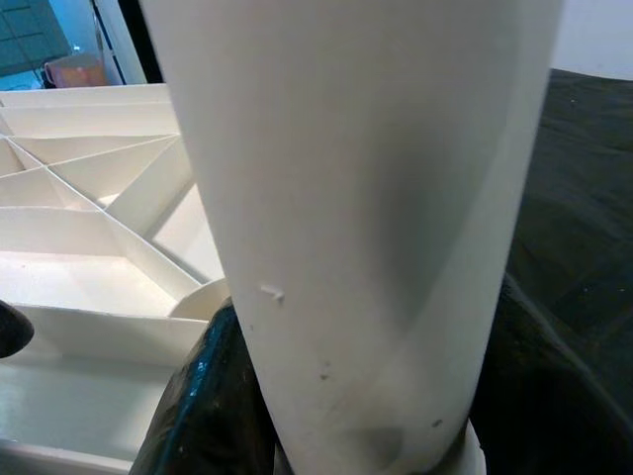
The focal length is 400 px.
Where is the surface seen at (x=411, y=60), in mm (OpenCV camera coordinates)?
(10, -18, 42)

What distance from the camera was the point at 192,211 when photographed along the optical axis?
0.866ft

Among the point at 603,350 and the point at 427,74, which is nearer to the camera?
the point at 427,74

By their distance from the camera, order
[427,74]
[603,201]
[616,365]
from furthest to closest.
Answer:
[603,201], [616,365], [427,74]

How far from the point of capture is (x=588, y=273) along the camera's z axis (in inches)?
9.69

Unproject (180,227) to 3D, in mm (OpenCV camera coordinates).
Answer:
(-85, -4, 247)

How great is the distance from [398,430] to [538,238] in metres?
0.258

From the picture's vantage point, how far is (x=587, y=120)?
428mm

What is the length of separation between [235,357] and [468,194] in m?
0.041

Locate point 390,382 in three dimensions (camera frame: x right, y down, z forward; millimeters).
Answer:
(10, 20, 53)

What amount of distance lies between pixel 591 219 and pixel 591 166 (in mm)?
102

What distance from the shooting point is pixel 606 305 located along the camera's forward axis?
0.734ft

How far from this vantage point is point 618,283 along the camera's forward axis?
9.46 inches

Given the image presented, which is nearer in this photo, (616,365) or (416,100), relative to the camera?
(416,100)

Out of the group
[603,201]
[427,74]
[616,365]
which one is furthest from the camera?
[603,201]

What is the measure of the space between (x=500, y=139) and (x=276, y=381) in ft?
0.144

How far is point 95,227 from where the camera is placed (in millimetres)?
225

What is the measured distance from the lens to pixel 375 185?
4.8 centimetres

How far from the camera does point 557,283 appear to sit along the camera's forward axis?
0.235m

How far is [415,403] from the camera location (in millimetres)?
55

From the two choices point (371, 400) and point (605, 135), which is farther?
point (605, 135)
